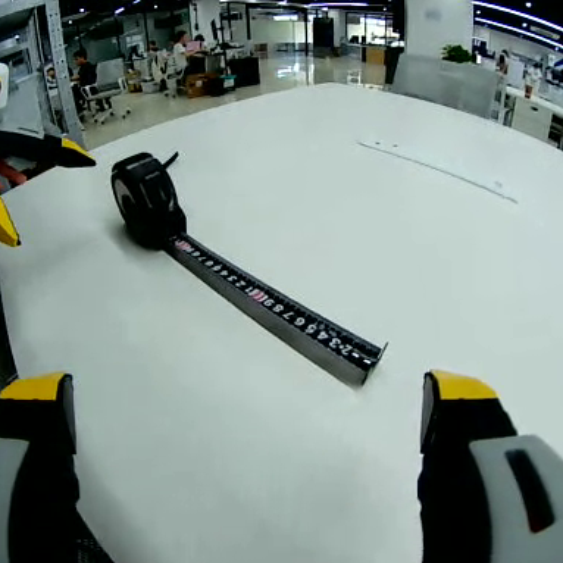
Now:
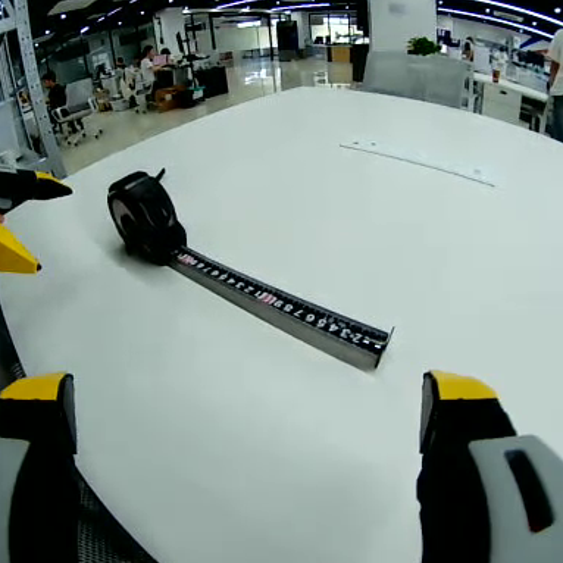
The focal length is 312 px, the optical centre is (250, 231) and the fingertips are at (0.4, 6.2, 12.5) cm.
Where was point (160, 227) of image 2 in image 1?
[159, 210]
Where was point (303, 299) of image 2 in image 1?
[295, 300]
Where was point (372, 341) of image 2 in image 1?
[362, 356]
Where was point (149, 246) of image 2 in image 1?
[145, 229]
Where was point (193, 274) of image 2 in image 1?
[188, 262]
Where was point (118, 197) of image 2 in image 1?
[119, 177]
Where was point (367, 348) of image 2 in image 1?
[355, 362]
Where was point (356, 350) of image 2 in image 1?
[344, 363]
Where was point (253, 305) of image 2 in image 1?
[243, 300]
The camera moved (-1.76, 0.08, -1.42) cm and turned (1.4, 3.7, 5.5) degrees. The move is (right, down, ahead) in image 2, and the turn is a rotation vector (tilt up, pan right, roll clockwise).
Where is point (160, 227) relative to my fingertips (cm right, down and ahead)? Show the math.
Match in image 1: (159, 210)
Lens distortion: small
Corrected for the turn = (159, 210) rotated by (-1.4, -3.7, -5.5) degrees = (136, 227)
Shift in x = 136 - 160 = -24 px
Pixels from centre = 136 - 250 = -114 px
Depth = (focal length * move right - pixels from centre * move ahead) / shift = (312 * (-1.76) - (-114) * (-1.42)) / (-24) = (-549.12 - 161.88) / (-24) = -711 / (-24) = 29.6 cm
Right of the camera ≈ -8.8 cm
Down from the camera ≈ -0.5 cm
Offset = (right, down, depth) - fingertips = (-8.8, -0.5, 29.6) - (0.4, 6.2, 12.5) = (-9.2, -6.7, 17.1) cm
Between the fingers? no
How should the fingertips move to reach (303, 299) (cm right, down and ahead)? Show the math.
Match in image 1: (295, 300)
Lens distortion: small
Corrected for the turn = (295, 300) rotated by (-1.4, -3.7, -5.5) degrees = (282, 304)
Shift in x = 282 - 303 = -21 px
Pixels from centre = 282 - 250 = 32 px
Depth = (focal length * move right - pixels from centre * move ahead) / shift = (312 * (-1.76) - 32 * (-1.42)) / (-21) = (-549.12 - (-45.44)) / (-21) = -503.68 / (-21) = 24.0 cm
Right of the camera = (x - centre x) * depth / focal length = (303 - 250) * 24.0 / 312 = 4.1 cm
Down from the camera = (y - centre y) * depth / focal length = (299 - 231) * 24.0 / 312 = 5.2 cm
Offset = (right, down, depth) - fingertips = (4.1, 5.2, 24.0) - (0.4, 6.2, 12.5) = (3.7, -1.0, 11.5) cm
Between the fingers? no
